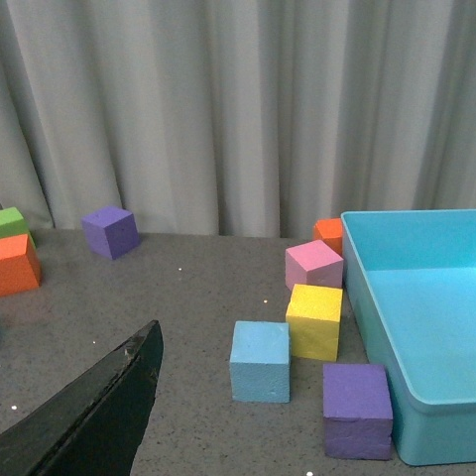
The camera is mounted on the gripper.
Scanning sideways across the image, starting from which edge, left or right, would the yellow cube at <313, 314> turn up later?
left
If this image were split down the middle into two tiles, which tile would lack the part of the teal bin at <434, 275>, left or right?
left
